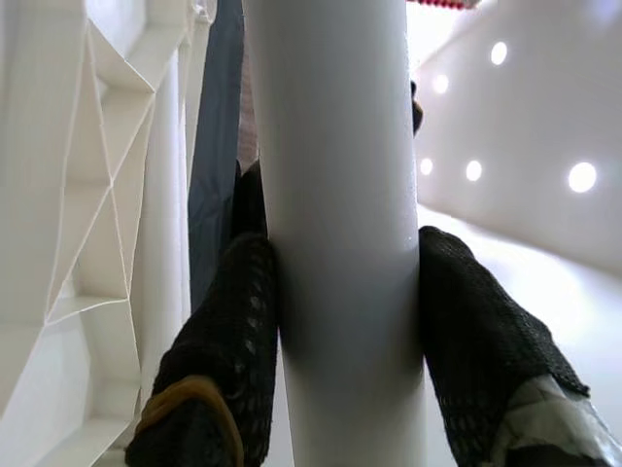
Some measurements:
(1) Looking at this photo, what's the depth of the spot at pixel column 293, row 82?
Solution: 2.8in.
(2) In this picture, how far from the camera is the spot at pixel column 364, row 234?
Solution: 2.9in.
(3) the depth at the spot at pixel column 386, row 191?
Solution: 3.0in.
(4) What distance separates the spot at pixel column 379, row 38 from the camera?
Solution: 2.8in.
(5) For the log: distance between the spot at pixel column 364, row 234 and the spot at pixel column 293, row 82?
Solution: 1.2in.
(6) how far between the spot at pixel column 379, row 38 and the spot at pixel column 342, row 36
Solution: 0.3in.
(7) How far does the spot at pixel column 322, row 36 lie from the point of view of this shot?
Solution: 2.7in.
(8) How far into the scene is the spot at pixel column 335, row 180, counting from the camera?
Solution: 2.9in.
